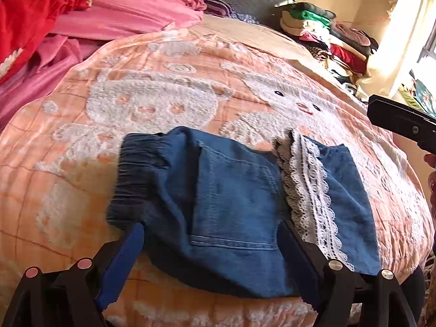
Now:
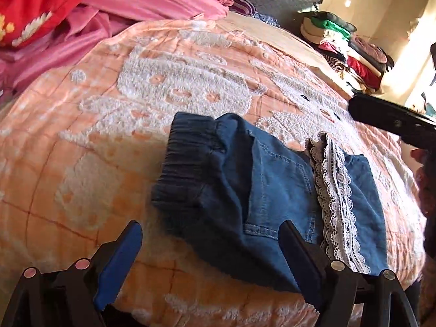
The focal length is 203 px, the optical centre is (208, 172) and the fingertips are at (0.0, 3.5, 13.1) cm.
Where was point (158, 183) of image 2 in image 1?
[112, 203]
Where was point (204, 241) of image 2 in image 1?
[157, 253]
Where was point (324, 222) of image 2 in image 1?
[294, 223]
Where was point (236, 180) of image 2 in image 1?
[182, 193]
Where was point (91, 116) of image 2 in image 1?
[62, 144]
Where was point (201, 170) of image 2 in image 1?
[145, 188]
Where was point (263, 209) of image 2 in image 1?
[211, 220]
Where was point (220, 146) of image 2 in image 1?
[163, 163]
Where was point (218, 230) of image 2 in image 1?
[164, 244]
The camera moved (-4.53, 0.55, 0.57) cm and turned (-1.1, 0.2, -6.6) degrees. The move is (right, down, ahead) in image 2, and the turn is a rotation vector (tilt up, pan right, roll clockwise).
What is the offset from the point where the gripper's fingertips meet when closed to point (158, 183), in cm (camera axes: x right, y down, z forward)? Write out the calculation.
Same point in image 1: (112, 203)
Lens distortion: too large to triangulate
Estimated depth ≈ 14.6 cm
Right of the camera = (x - centre x) × depth / focal length = (158 - 208) × 14.6 / 203 = -3.6 cm
Down from the camera = (y - centre y) × depth / focal length = (183 - 172) × 14.6 / 203 = 0.8 cm
Offset = (right, down, depth) - fingertips = (-3.6, 0.8, 14.6) - (0.0, 3.5, 13.1) = (-3.6, -2.7, 1.5) cm
Between the fingers? no
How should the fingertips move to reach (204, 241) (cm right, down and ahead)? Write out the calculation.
Same point in image 1: (157, 253)
Lens distortion: too large to triangulate
Estimated depth ≈ 14.2 cm
Right of the camera ≈ -0.3 cm
Down from the camera ≈ 5.0 cm
Offset = (right, down, depth) - fingertips = (-0.3, 5.0, 14.2) - (0.0, 3.5, 13.1) = (-0.3, 1.5, 1.1) cm
Between the fingers? maybe
